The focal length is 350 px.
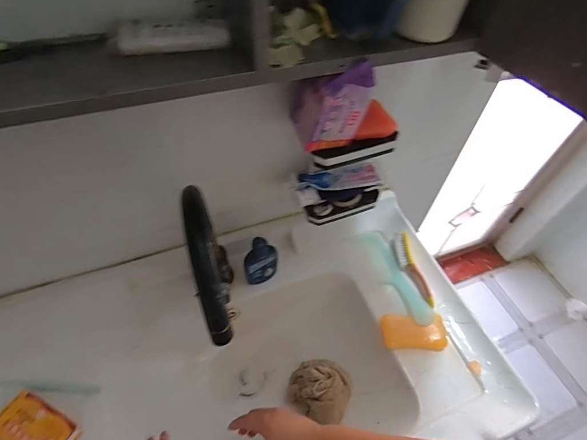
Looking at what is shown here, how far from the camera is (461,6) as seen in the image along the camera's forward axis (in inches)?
14.20

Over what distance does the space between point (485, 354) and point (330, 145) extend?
44.1 cm

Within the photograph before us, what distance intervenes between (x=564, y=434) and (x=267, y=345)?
4.438ft

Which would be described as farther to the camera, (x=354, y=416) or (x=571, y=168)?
(x=571, y=168)

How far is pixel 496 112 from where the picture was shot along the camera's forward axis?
130.7cm

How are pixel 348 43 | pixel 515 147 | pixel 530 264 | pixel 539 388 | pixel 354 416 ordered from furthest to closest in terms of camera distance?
1. pixel 530 264
2. pixel 539 388
3. pixel 515 147
4. pixel 354 416
5. pixel 348 43

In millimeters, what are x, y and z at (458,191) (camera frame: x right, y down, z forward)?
(717, -122, 1495)

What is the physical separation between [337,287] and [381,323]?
10.6cm

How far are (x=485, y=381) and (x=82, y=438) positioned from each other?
61.4cm

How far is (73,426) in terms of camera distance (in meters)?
0.494

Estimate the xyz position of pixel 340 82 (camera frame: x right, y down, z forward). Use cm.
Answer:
(5.2, -15.1, 37.8)

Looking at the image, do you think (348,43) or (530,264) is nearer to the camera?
(348,43)

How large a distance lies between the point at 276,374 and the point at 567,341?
4.902ft

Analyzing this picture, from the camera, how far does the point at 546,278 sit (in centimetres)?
170.4

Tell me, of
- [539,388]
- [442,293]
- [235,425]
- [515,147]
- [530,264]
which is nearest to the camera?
[235,425]

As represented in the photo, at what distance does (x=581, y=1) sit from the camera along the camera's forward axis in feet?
0.984

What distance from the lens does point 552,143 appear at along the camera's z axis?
1.215 m

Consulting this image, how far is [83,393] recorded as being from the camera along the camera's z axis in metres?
0.522

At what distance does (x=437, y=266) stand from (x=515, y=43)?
0.415m

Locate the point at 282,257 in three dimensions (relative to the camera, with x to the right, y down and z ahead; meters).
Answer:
(-0.022, 0.076, 0.703)

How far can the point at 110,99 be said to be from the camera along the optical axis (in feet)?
0.957

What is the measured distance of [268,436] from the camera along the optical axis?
0.444 m

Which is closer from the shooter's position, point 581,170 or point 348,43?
point 348,43
